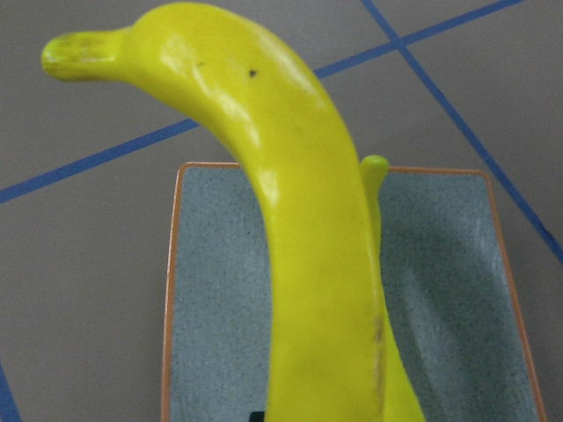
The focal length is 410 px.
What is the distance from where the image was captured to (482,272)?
0.251 metres

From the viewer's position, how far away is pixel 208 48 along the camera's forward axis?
0.351ft

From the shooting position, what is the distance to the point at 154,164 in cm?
31.6

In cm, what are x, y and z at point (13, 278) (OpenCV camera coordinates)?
(-18.1, 4.4, 27.5)

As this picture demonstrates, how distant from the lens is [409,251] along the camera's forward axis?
0.250 metres

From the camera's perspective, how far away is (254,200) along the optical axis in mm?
255

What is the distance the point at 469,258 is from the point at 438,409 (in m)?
0.091

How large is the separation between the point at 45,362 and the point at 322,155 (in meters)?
0.255

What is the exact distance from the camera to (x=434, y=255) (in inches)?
9.90

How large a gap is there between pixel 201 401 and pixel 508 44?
1.428 ft

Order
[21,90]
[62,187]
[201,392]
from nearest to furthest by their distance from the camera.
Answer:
[201,392]
[62,187]
[21,90]

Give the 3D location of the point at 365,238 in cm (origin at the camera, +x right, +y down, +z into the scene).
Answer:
(1.9, 0.6, 9.4)

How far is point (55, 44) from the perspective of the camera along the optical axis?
140 mm

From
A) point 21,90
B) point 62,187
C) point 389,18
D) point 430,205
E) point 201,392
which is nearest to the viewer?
point 201,392

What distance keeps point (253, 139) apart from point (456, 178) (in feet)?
0.700

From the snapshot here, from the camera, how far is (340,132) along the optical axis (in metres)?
0.102

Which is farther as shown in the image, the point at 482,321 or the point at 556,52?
the point at 556,52

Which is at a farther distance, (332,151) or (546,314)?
(546,314)

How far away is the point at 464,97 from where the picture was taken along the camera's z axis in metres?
0.384

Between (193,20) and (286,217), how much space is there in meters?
0.062

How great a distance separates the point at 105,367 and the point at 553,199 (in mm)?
384

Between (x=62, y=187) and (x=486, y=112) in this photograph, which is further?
(x=486, y=112)

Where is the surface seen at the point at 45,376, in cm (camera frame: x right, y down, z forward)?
(-15.0, 10.4, 25.8)
